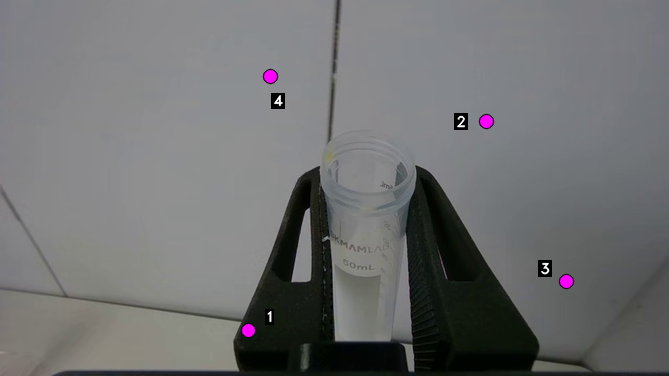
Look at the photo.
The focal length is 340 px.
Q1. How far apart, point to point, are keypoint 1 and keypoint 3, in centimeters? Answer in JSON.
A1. {"estimate_cm": 45}

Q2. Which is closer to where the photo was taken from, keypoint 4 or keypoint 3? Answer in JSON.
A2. {"estimate": "keypoint 4"}

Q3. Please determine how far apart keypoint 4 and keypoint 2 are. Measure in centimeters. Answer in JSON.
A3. {"estimate_cm": 20}

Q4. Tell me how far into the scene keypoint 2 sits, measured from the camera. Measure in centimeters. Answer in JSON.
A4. {"estimate_cm": 31}

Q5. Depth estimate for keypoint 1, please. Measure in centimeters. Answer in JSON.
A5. {"estimate_cm": 10}

